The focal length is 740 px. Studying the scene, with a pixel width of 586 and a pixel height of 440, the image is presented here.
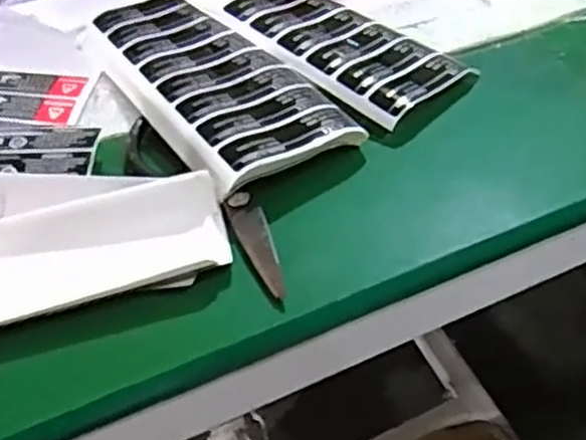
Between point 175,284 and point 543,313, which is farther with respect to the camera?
point 543,313

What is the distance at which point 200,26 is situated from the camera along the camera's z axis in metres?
0.525

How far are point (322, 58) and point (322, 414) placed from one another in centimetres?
81.8

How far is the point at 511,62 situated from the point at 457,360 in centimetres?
74.9

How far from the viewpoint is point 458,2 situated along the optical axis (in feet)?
1.798

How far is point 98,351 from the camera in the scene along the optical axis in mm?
373

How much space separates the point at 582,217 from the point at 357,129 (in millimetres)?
137

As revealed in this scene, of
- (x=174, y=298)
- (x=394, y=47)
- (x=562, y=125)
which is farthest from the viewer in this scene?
(x=394, y=47)

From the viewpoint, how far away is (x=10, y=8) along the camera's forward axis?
617 mm

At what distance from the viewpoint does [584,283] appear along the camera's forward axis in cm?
116.4

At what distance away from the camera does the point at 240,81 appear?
470 mm

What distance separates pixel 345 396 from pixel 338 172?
82.6cm

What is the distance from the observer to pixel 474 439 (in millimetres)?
991

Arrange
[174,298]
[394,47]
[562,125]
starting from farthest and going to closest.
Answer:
[394,47] > [562,125] > [174,298]

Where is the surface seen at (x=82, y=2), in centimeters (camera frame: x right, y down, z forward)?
(-17.3, -18.0, 62.1)

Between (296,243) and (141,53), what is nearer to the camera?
(296,243)

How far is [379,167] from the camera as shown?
0.436 metres

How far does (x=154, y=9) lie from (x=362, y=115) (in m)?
0.196

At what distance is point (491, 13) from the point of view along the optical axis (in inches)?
21.13

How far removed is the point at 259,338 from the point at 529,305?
38.69 inches

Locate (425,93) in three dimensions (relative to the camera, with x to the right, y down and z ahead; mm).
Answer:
(84, -80, 459)

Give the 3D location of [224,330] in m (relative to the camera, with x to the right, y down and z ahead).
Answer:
(-0.033, 0.054, 0.366)

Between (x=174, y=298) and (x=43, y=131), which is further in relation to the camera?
(x=43, y=131)
